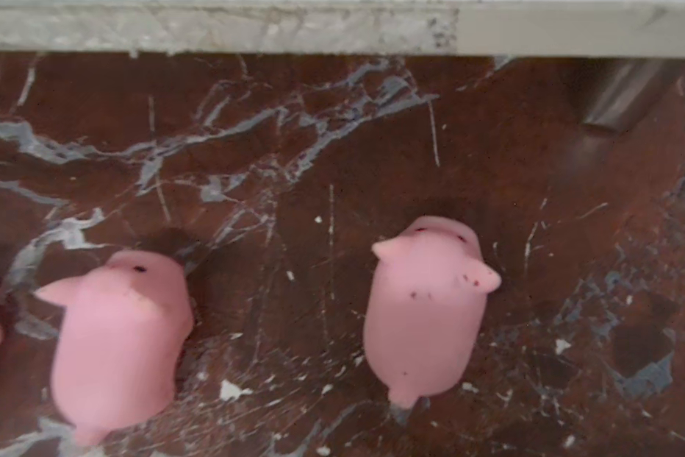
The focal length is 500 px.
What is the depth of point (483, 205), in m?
0.158
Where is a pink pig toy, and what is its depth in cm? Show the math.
Location: (128, 319)
Opposite edges: (89, 272), (154, 413)
Apparent size = √((154 - 89)² + (413 - 272)²) = 155 px
Actual size ≈ 3.9 cm
Distance = focal length · actual size / apparent size = 500 · 3.9 / 155 = 12.6 cm
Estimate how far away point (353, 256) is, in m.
0.156
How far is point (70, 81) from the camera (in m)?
0.175
